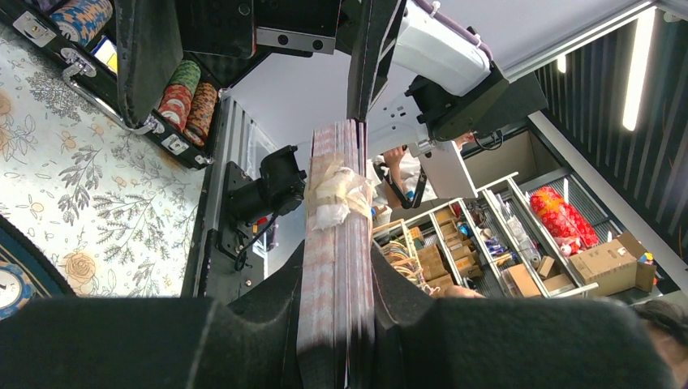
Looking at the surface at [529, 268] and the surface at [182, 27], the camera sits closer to the surface at [182, 27].
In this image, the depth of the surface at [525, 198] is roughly 3.83 m.
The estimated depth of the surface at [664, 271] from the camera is 3.15 m.
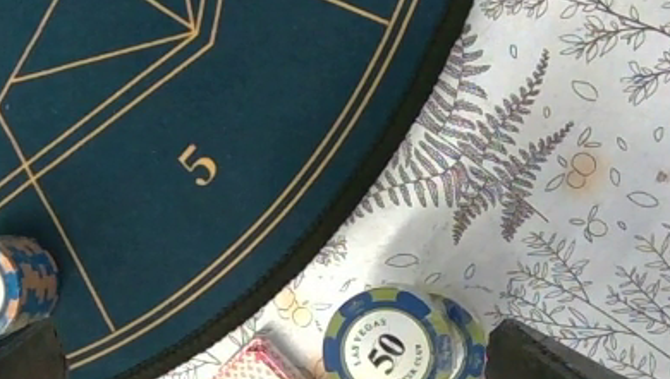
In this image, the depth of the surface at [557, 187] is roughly 0.28 m.
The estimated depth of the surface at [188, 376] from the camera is 0.31 m.
